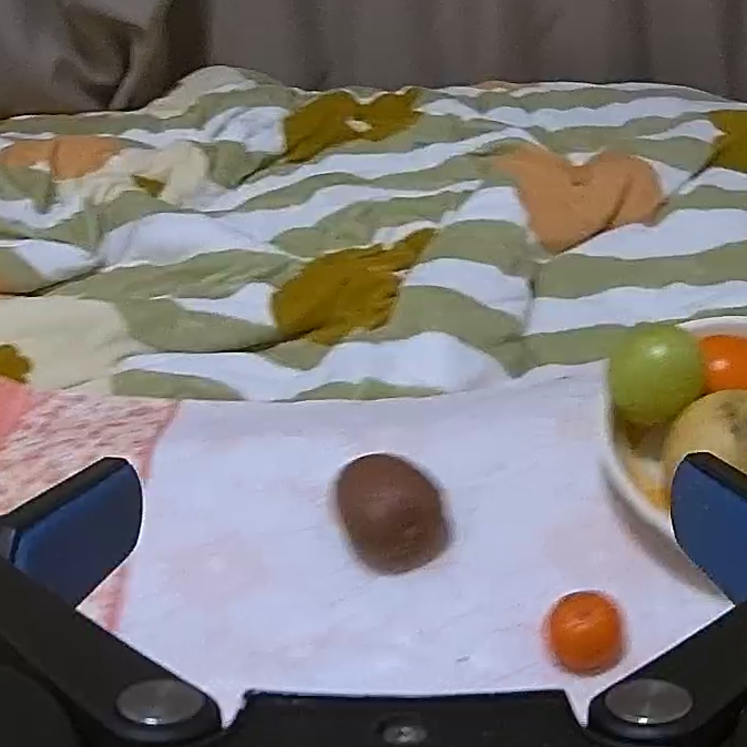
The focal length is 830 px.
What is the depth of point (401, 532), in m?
0.39
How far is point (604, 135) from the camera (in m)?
1.21
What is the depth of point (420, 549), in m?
0.40
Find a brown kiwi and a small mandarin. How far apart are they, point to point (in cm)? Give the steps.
Brown kiwi: pixel (392, 510), depth ~ 38.9 cm
Small mandarin: pixel (584, 630), depth ~ 33.2 cm
Offset in the image plane ~ 9.3 cm
Depth offset = 38.9 - 33.2 = 5.7 cm
Total distance = sqrt(offset in the image plane**2 + depth offset**2) = sqrt(9.3**2 + 5.7**2) = 10.9 cm
